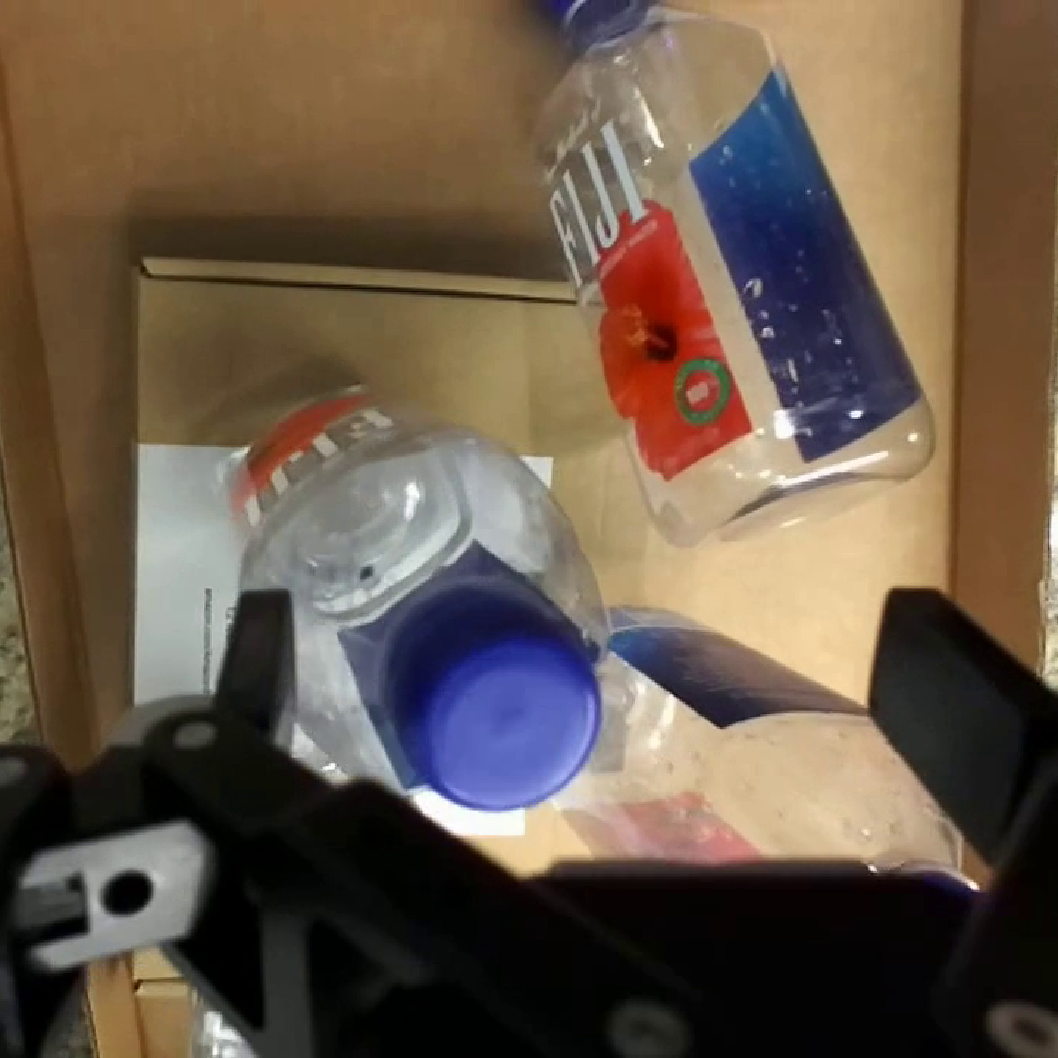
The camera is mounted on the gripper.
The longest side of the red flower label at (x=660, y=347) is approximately 6 cm.
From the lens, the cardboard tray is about 33 cm away.
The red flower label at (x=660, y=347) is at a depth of 27 cm.
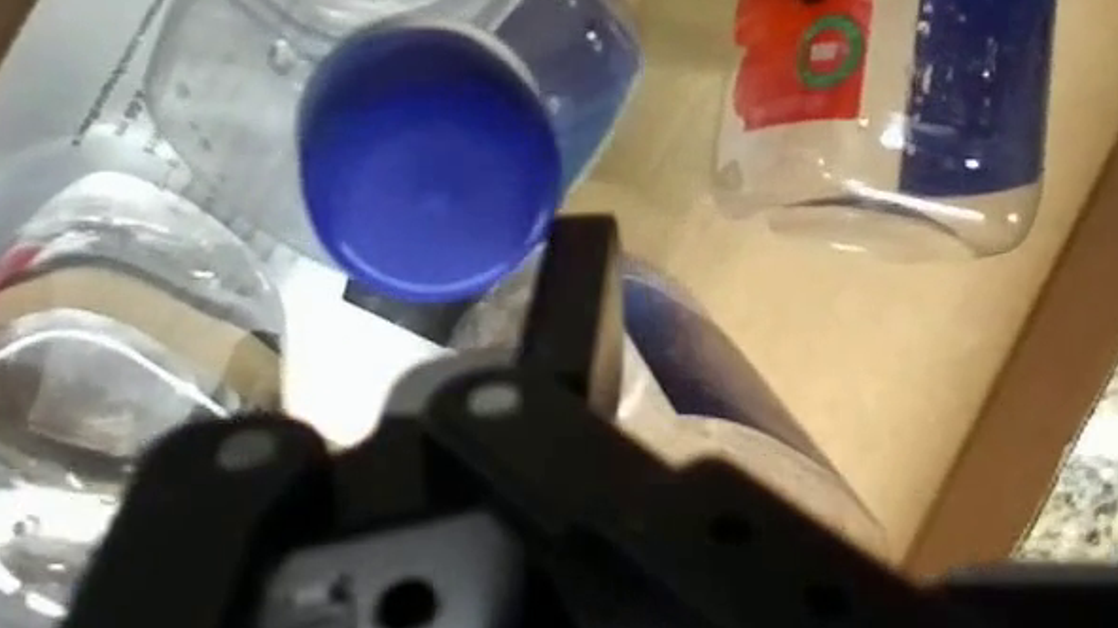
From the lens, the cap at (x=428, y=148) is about 16 cm away.
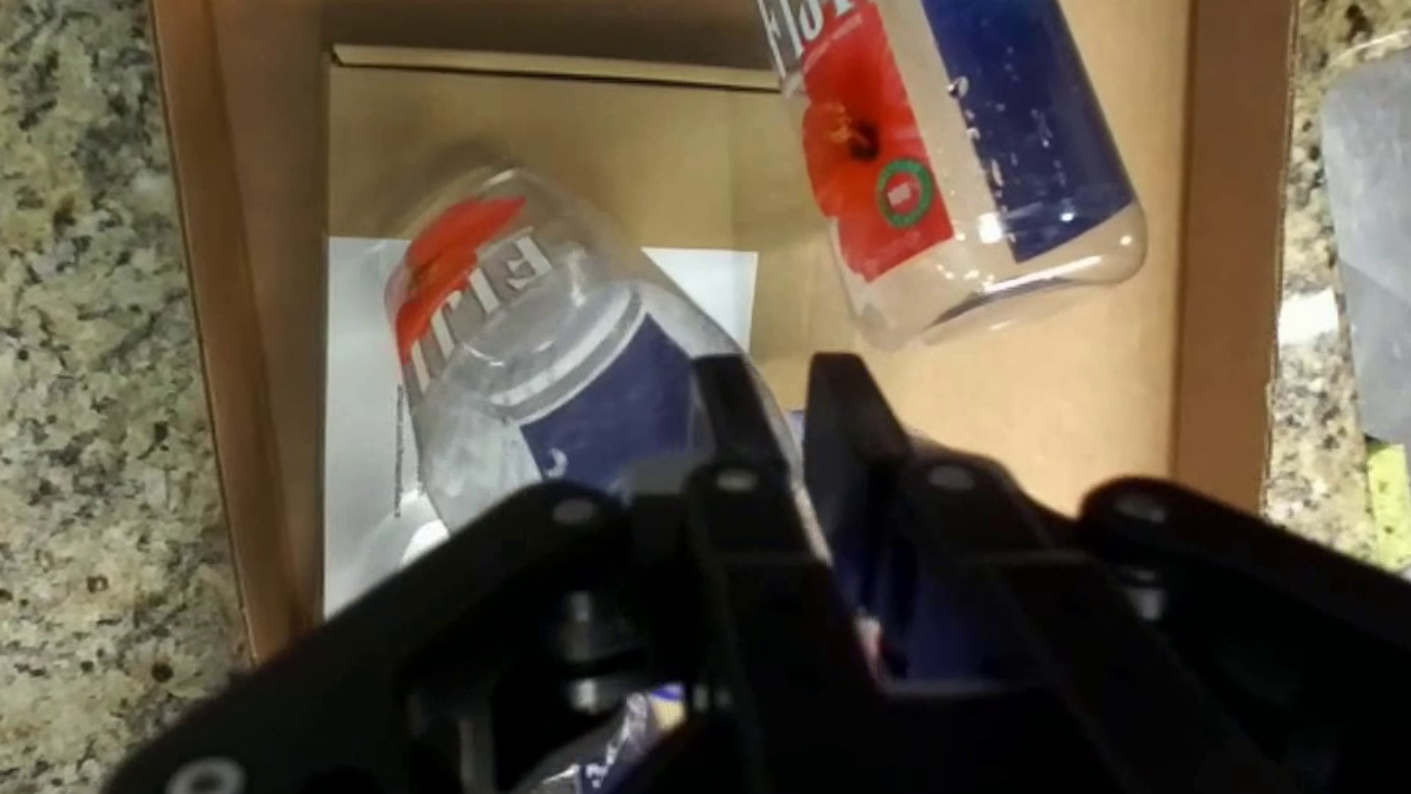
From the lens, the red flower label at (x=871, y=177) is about 28 cm away.
